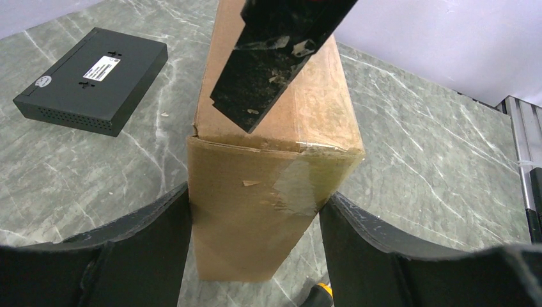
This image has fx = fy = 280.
<question>Want the small black box near (85, 95) farther from the image centre? Push it from which side, right or left?
A: right
B: left</question>
<answer>A</answer>
<question>Scanning the photo from left to right, which object comes up first: the white label near (96, 73) or the yellow-and-black screwdriver near (322, 290)?
A: the yellow-and-black screwdriver
B: the white label</question>
<answer>B</answer>
<question>If the white label near (96, 73) were pushed directly away from the centre of the photo, which way would it move in the image, right or left?
A: left
B: right</question>
<answer>A</answer>
<question>If I add a logo on one half, which half keeps it off the small black box near (85, 95), left or right?
A: right
B: left</question>
<answer>A</answer>
<question>Turned upside down, would this picture show the yellow-and-black screwdriver near (322, 290) on the gripper's left?
A: no
B: yes</question>
<answer>B</answer>
